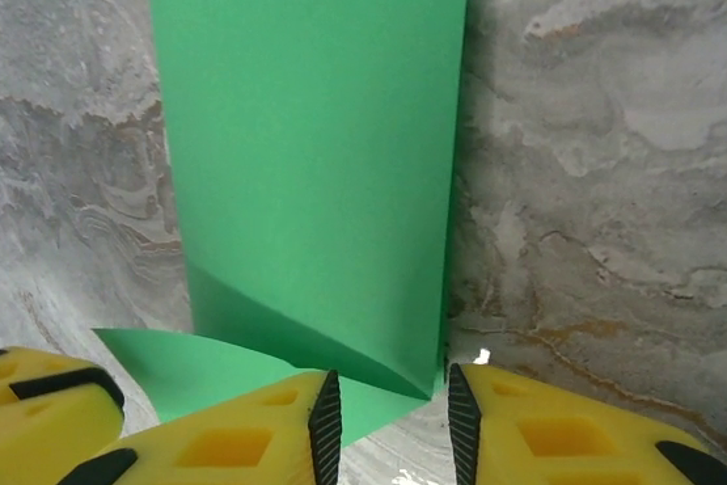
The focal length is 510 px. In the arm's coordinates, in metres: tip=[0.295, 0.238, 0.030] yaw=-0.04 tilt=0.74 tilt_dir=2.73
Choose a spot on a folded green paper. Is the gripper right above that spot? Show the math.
Folded green paper: pixel (315, 131)
Going straight down, the gripper lands at: (431, 365)
Error right in the picture ≈ -0.028 m
Error up in the picture ≈ 0.046 m
Picture right, in the arm's axes = (cos(yaw), sin(yaw)) = (cos(-0.04), sin(-0.04)) = (0.999, -0.040)
Picture up, in the arm's axes = (-sin(yaw), cos(yaw)) = (0.040, 0.999)
Move = error right × picture right + error up × picture up = -0.028 × (0.999, -0.040) + 0.046 × (0.040, 0.999) = (-0.026, 0.047) m
Target = tip + move = (0.295, 0.238) + (-0.026, 0.047) = (0.269, 0.285) m
Distance to move = √((-0.026)² + 0.047²) = 0.054 m
Lined up (within 0.02 m)? 0.054 ≥ 0.02, so no
